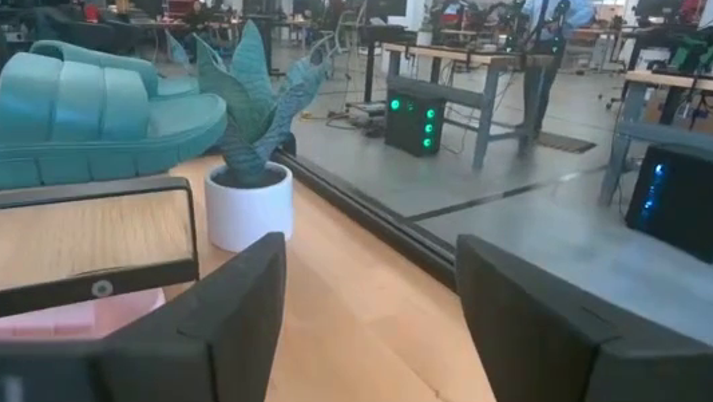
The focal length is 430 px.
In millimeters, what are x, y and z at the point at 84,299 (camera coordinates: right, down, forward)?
(-105, 38, 162)

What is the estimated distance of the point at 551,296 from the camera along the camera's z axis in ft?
0.24

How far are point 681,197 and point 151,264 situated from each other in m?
2.79

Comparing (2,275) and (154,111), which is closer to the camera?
(2,275)

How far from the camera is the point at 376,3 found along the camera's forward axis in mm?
3859

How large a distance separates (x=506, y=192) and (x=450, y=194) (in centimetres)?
39.2

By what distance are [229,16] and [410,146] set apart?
2.32 metres

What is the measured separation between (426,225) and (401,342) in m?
2.15

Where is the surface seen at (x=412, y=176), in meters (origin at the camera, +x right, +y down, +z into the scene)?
(0.403, -0.181, 3.179)

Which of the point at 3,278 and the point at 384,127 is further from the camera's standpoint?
the point at 384,127

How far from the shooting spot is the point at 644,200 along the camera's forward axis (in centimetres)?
250.3

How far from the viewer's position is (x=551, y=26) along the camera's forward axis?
11.345ft

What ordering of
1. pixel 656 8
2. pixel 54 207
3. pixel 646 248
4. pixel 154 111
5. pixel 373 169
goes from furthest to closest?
pixel 656 8 > pixel 373 169 > pixel 646 248 > pixel 154 111 > pixel 54 207

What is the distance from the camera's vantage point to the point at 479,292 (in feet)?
0.31

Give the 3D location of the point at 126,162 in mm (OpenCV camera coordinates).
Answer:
(-137, -23, 250)

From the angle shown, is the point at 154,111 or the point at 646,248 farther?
the point at 646,248

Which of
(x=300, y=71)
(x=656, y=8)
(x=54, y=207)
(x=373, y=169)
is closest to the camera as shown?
(x=54, y=207)

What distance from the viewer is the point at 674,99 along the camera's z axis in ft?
8.13

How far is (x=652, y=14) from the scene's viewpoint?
14.340 ft

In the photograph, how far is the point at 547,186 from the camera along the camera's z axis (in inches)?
121.52

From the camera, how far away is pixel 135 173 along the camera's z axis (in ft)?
0.84

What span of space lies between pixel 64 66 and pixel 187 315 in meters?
0.26

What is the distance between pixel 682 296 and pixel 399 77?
2.56 m
